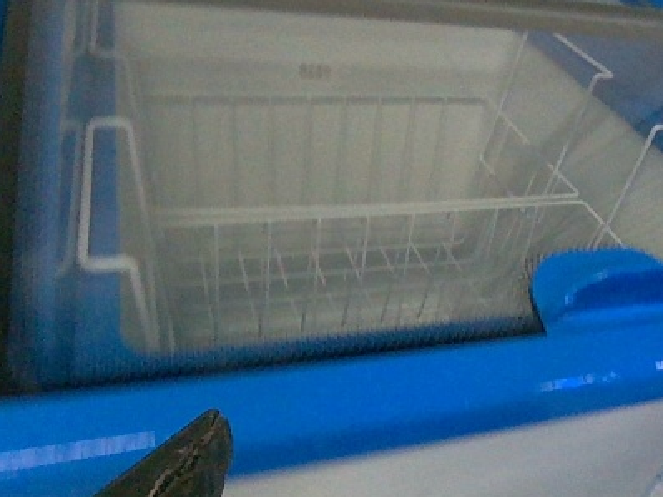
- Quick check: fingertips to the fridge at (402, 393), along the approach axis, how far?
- The fridge at (402, 393): 10.4 centimeters.
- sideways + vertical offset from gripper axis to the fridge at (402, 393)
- You'd move 1.9 centimeters left and 7.2 centimeters down.
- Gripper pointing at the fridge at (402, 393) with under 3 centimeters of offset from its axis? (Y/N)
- N
